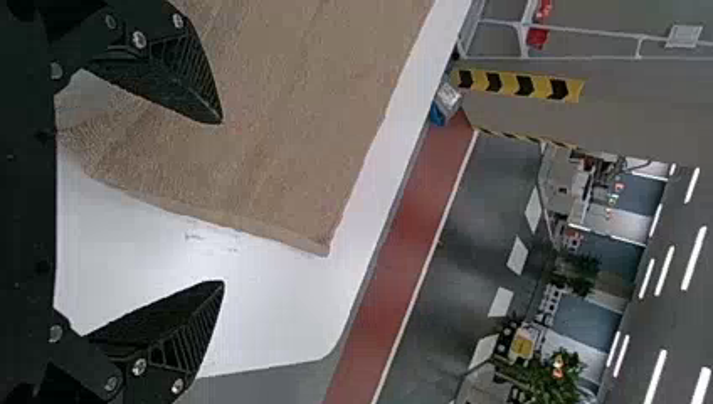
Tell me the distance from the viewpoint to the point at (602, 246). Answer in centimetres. Approximately 1315.3 centimetres.
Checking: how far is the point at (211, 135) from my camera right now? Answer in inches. Approximately 11.9 inches.
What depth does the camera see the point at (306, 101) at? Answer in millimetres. Approximately 376 millimetres.
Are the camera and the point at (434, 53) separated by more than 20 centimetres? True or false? True.
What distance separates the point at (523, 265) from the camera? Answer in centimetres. Approximately 808.5 centimetres.
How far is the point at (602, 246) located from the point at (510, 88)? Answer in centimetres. Approximately 1364.2 centimetres.
